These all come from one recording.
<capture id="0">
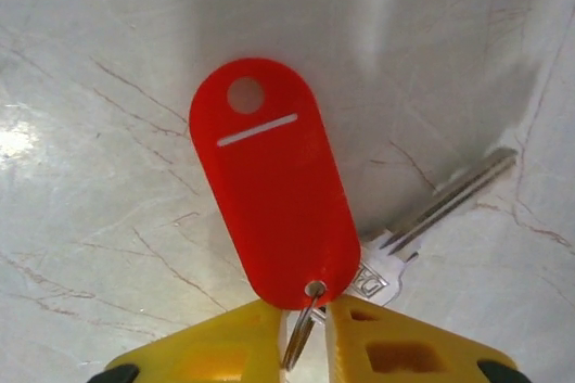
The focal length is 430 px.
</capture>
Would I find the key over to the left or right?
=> right
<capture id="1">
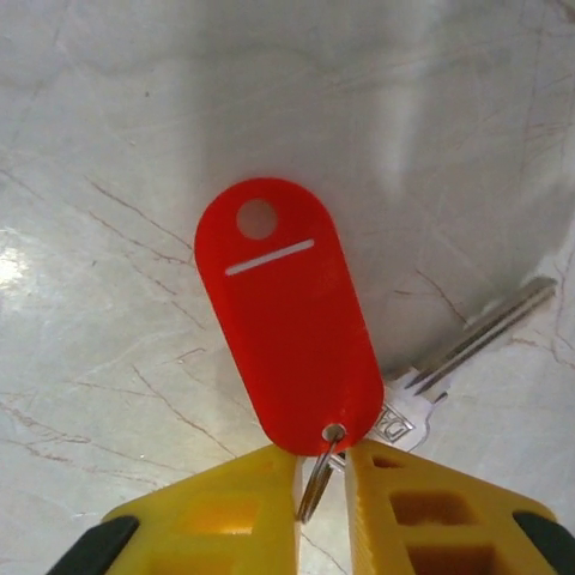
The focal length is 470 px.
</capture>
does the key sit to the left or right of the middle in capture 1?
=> right
